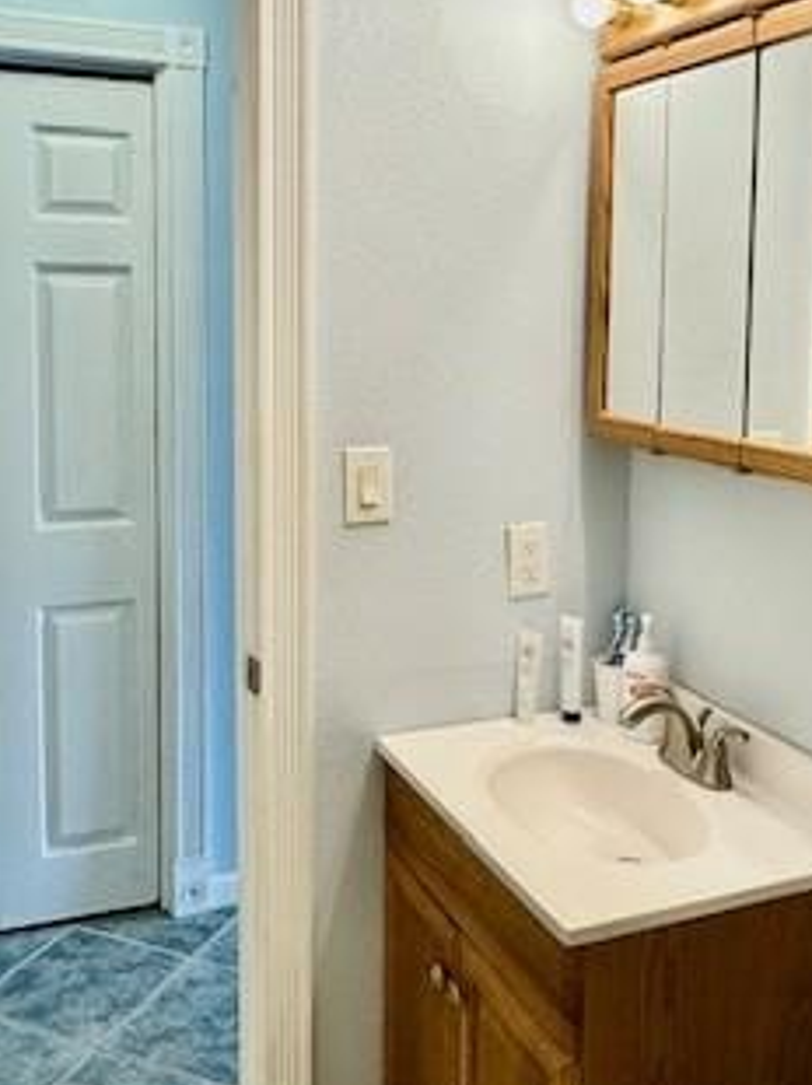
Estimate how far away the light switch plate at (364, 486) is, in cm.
189.4
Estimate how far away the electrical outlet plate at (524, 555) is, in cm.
202.7
